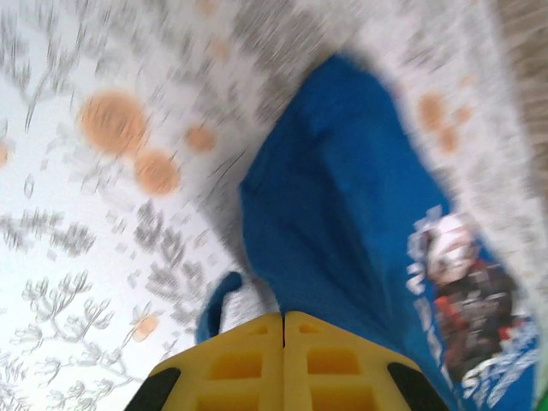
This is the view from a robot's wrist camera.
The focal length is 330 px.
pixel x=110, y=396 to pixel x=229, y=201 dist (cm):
16
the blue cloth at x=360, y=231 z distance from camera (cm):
28
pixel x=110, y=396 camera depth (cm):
22
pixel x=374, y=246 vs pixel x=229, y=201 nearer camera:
pixel x=229, y=201
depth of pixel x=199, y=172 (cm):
24
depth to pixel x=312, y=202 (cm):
26
